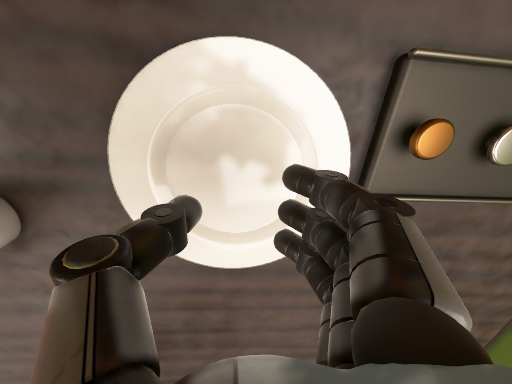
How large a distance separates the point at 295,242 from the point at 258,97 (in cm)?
13.9

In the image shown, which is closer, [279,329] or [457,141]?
[457,141]

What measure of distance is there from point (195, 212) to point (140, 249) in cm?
4.7

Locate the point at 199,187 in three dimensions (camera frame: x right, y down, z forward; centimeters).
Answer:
(-6.7, -0.5, 22.9)

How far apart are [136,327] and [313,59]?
23.3 cm

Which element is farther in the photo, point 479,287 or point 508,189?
point 479,287

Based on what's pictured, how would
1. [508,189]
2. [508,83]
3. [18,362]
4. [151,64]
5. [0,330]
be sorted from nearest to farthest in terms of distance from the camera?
[151,64] < [508,83] < [508,189] < [0,330] < [18,362]

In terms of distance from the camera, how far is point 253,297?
1.065 feet

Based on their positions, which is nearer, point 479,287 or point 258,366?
point 258,366

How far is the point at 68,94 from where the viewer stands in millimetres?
184

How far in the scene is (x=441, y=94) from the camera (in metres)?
0.19

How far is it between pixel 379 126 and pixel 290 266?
0.22 meters

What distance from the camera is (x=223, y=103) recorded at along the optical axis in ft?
0.63

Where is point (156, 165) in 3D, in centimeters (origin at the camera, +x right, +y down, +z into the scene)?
(-10.7, -2.9, 20.8)

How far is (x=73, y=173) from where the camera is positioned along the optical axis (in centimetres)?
21.6

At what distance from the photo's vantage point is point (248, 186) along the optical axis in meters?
0.23

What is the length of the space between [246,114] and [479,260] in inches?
17.94

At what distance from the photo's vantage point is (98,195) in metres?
0.23

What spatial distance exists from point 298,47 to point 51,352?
0.24 m

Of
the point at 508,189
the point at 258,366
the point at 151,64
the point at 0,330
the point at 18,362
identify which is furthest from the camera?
the point at 18,362

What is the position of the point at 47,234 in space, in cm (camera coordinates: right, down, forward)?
(-26.4, 5.4, 24.5)

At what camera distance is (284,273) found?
30.7cm

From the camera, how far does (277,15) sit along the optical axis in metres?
0.17
